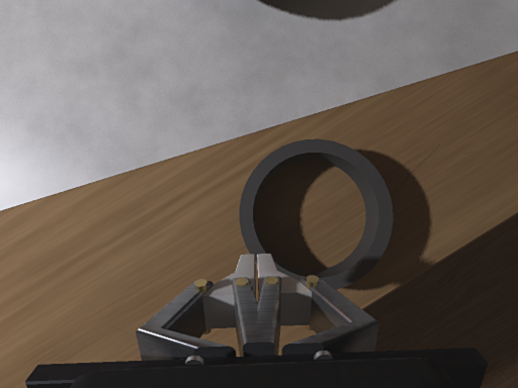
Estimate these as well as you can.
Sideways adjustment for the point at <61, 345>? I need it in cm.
left: 13.3
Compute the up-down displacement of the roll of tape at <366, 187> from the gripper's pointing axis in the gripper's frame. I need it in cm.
up: 1.8
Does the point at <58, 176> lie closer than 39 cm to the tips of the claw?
Yes
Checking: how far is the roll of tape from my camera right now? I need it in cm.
18.6
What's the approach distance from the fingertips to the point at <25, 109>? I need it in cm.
11.4
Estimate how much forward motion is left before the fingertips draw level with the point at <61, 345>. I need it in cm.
4.3
